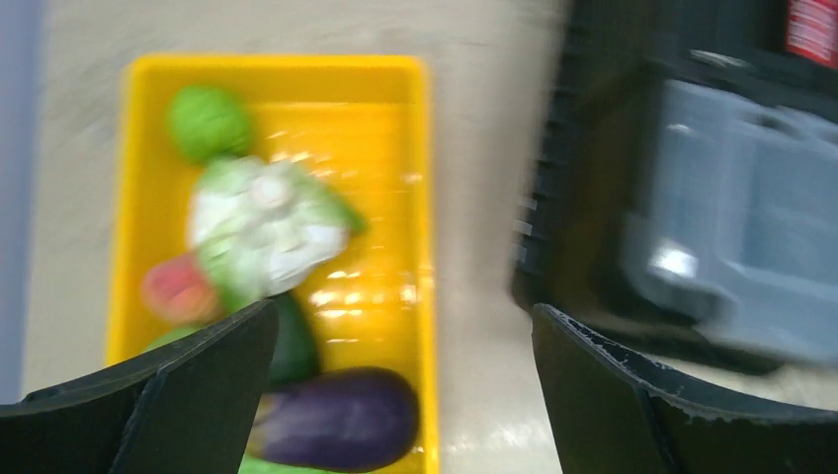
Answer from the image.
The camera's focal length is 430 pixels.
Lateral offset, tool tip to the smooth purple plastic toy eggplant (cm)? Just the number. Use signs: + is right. -5.3
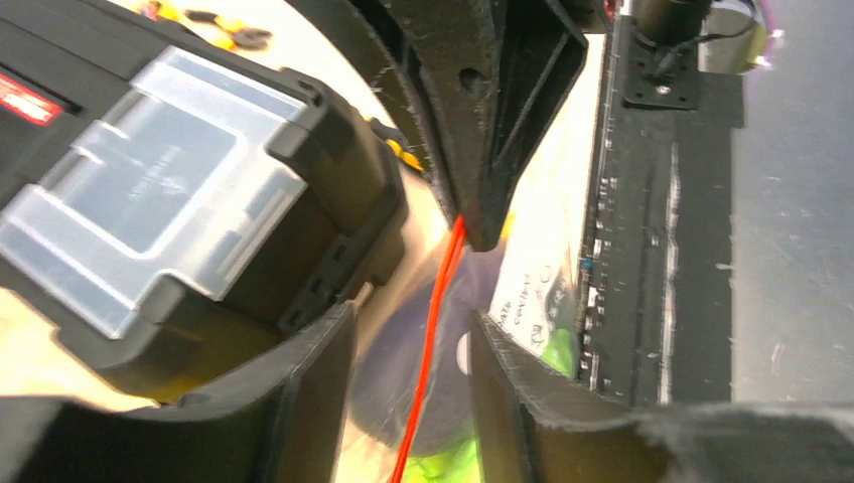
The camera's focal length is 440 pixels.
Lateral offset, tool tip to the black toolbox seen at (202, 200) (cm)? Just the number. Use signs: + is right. -10.2
